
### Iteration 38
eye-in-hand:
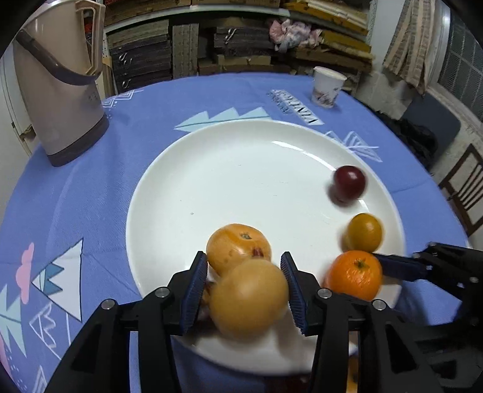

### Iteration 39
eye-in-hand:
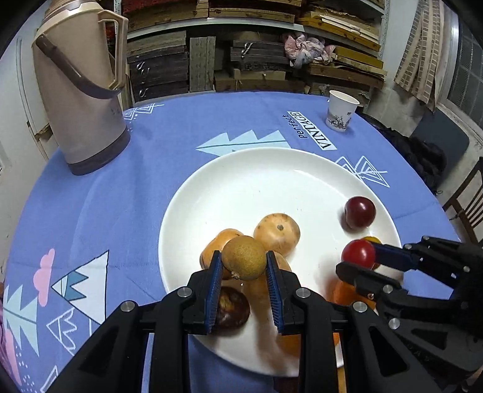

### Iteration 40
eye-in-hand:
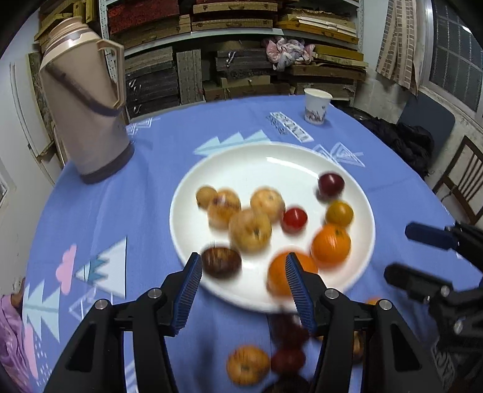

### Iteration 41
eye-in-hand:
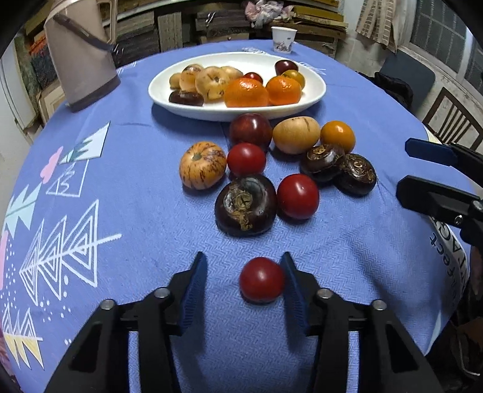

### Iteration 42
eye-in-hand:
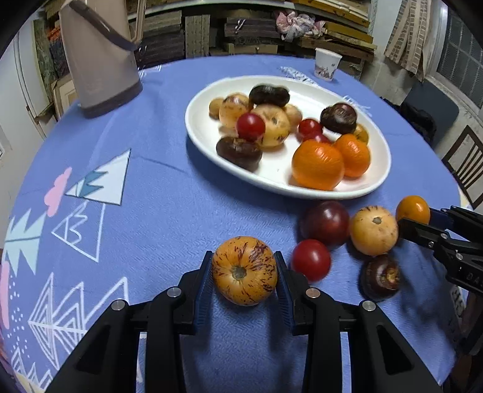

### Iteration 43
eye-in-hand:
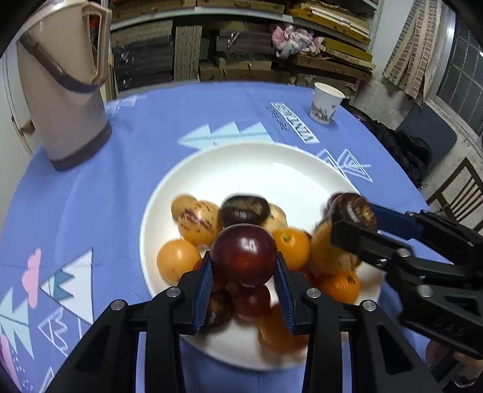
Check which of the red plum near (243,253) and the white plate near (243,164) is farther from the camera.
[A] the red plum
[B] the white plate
[B] the white plate
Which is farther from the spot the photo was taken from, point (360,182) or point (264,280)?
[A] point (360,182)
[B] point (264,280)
[A] point (360,182)
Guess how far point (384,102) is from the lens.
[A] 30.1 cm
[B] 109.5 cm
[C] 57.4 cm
[B] 109.5 cm
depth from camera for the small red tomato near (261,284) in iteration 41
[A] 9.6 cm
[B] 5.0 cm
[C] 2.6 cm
[A] 9.6 cm
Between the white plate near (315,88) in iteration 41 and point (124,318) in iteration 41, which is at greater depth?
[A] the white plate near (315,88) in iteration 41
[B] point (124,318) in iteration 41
[A] the white plate near (315,88) in iteration 41
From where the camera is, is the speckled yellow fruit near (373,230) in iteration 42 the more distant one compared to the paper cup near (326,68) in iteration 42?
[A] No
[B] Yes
[A] No
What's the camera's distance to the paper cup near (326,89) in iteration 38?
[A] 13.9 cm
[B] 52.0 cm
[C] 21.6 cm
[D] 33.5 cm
[D] 33.5 cm
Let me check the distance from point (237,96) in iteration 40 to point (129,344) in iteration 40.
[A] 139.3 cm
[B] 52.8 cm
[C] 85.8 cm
[A] 139.3 cm
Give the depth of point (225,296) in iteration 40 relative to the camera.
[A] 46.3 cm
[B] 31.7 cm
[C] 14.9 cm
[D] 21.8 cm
[C] 14.9 cm
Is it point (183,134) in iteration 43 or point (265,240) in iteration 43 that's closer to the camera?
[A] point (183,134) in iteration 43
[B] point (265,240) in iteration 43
[B] point (265,240) in iteration 43
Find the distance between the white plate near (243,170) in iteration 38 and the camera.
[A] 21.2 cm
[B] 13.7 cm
[A] 21.2 cm
